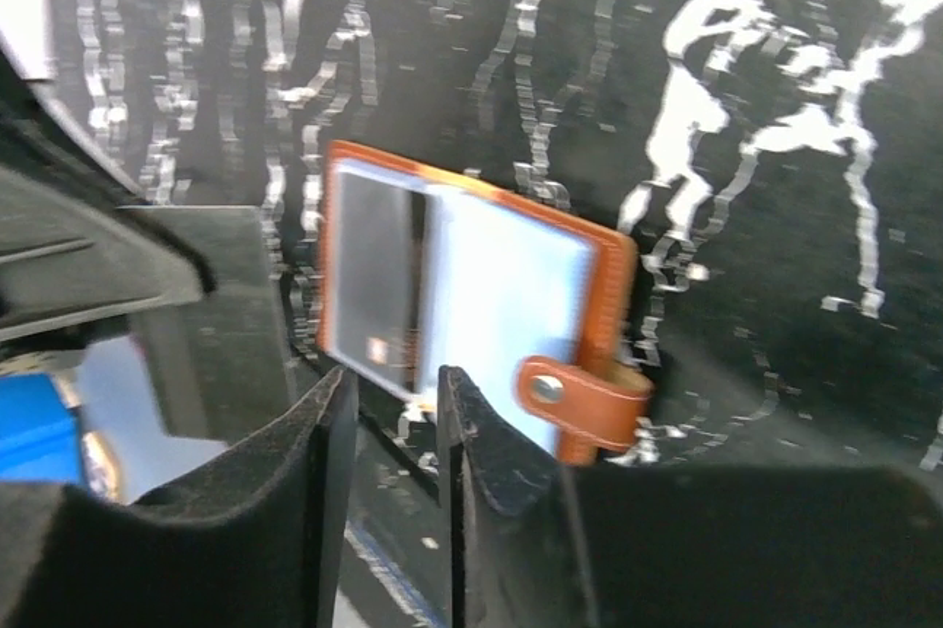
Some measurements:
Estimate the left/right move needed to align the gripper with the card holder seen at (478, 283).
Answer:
1.1 in right
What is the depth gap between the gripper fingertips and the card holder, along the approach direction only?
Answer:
2.7 in
